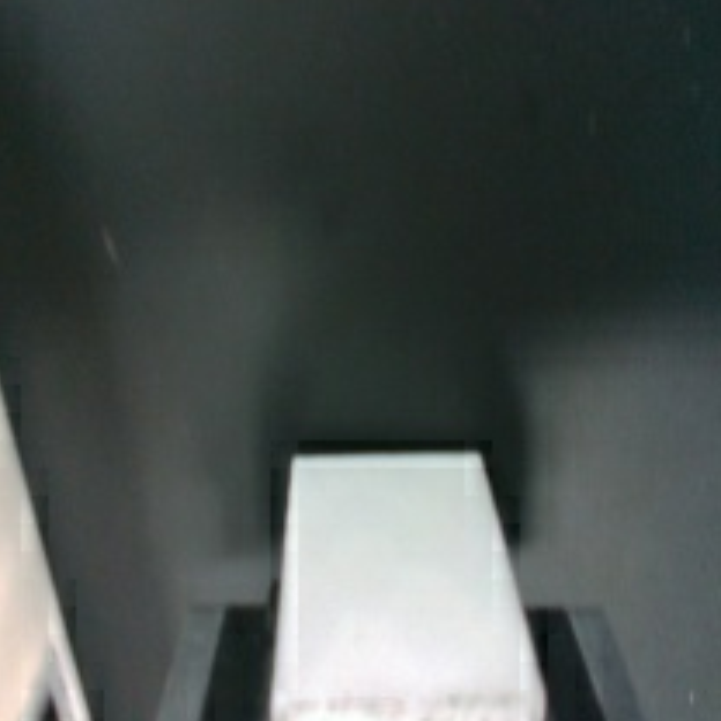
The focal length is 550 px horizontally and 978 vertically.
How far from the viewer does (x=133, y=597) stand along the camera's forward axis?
97 mm

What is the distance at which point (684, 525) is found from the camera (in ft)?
0.317

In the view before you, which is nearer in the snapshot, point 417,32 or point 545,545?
point 417,32

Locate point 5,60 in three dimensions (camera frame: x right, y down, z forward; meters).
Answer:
(-0.050, -0.024, 0.076)

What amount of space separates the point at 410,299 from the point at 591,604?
48 mm

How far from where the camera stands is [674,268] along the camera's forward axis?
0.086 meters

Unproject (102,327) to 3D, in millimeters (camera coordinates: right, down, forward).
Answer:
(-40, -3, 86)

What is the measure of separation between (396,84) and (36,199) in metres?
0.054

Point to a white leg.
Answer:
(396, 577)

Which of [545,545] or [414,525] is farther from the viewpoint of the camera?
[545,545]

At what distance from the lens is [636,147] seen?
8.1 cm

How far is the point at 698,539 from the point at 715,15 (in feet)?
0.165

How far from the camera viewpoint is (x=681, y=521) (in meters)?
0.097

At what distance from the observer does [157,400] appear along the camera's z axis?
89 mm

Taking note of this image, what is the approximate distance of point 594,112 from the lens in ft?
0.262

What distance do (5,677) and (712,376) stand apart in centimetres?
11.4

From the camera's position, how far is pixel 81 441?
0.296ft
